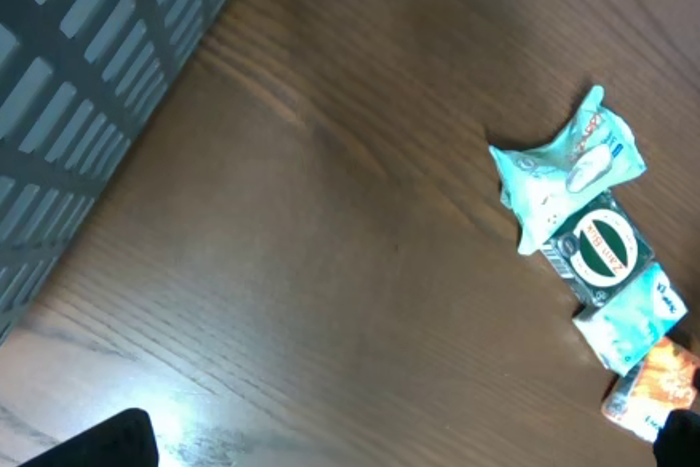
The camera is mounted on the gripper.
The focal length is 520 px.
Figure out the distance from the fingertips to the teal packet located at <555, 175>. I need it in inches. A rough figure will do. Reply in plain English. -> The gap between the jaw tips and the teal packet located at <555, 175> is about 11 inches.
